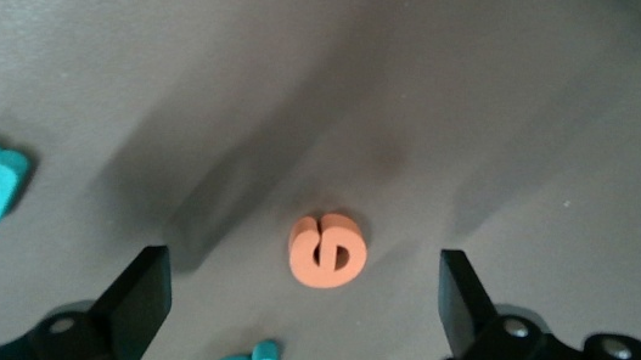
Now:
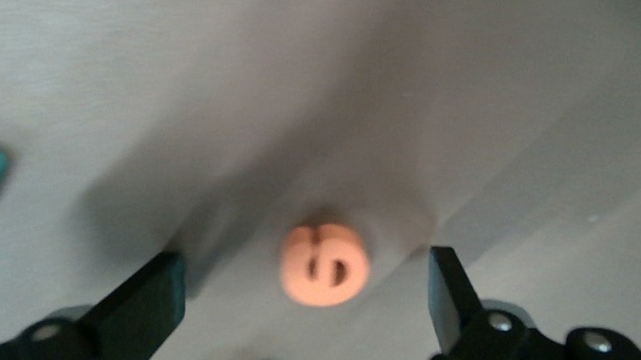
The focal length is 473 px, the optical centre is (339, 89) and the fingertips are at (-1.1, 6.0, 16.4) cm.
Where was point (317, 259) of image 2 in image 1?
[320, 245]
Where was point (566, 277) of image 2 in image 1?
[543, 257]
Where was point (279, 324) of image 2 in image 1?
[284, 304]
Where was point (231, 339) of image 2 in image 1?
[239, 319]
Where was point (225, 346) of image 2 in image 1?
[233, 325]
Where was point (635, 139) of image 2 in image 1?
[605, 133]
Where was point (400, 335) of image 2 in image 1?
[398, 311]
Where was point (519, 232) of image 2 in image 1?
[502, 217]
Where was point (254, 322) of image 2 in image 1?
[261, 304]
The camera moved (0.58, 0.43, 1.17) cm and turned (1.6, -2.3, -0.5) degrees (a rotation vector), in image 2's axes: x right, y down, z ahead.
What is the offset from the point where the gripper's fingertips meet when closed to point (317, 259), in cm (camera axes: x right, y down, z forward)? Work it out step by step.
In image 1: (320, 245)
Lens distortion: small
With the camera's turn undone = (320, 245) rotated by (-1.6, 2.3, 0.5) degrees = (337, 260)
Shift in x = 337 − 317 = 20 px
Pixels from centre = 337 − 339 = -2 px
Depth = (focal length × move right − pixels from centre × move ahead) ÷ shift = (473 × 0.58 − (-2) × 1.17) ÷ 20 = (274.34 − (-2.34)) ÷ 20 = 276.68 ÷ 20 = 13.8 cm
Right of the camera = (x − centre x) × depth ÷ focal length = (317 − 339) × 13.8 ÷ 473 = -0.6 cm
Down from the camera = (y − centre y) × depth ÷ focal length = (259 − 89) × 13.8 ÷ 473 = 5.0 cm
Offset = (right, down, depth) − fingertips = (-0.6, 5.0, 13.8) − (-1.1, 6.0, 16.4) = (0.5, -1.0, -2.6) cm
If I closed now, would that point be between the fingertips? maybe
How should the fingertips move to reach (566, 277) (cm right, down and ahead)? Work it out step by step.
In image 1: (543, 257)
Lens distortion: small
With the camera's turn undone = (543, 257) rotated by (-1.6, 2.3, 0.5) degrees = (567, 277)
Shift in x = 567 − 566 = 1 px, too small to triangulate
Estimated depth ≈ 15.9 cm
Right of the camera = (x − centre x) × depth ÷ focal length = (566 − 339) × 15.9 ÷ 473 = 7.6 cm
Down from the camera = (y − centre y) × depth ÷ focal length = (277 − 89) × 15.9 ÷ 473 = 6.3 cm
Offset = (right, down, depth) − fingertips = (7.6, 6.3, 15.9) − (-1.1, 6.0, 16.4) = (8.7, 0.3, -0.5) cm
If I closed now, would that point be between the fingertips? no
